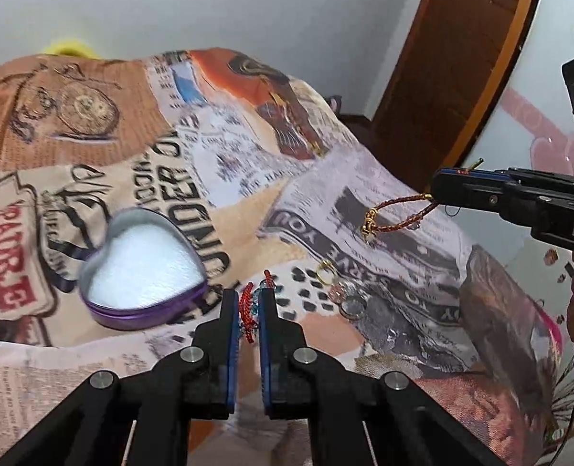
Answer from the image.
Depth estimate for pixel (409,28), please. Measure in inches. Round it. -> I'd estimate 62 inches.
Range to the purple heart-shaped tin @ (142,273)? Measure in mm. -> The purple heart-shaped tin @ (142,273) sits about 206 millimeters away.
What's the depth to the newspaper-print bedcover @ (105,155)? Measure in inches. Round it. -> 15 inches from the camera.
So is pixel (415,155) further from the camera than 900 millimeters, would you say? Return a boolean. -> true
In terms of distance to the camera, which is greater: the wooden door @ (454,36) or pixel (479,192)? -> The wooden door @ (454,36) is the farther one.
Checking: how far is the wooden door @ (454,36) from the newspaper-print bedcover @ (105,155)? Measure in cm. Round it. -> Best guess: 203 centimeters.
